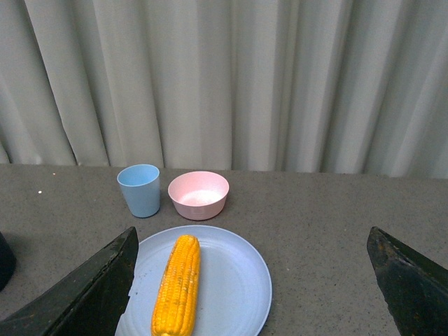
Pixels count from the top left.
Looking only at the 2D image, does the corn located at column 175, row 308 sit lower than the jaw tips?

yes

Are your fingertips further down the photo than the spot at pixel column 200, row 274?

no

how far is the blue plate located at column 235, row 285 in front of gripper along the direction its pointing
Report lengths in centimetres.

19

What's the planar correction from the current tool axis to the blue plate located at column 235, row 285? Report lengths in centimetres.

1 right, then 27 down

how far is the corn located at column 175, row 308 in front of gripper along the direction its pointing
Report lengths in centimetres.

12

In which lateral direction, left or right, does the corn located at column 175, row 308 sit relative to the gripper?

left

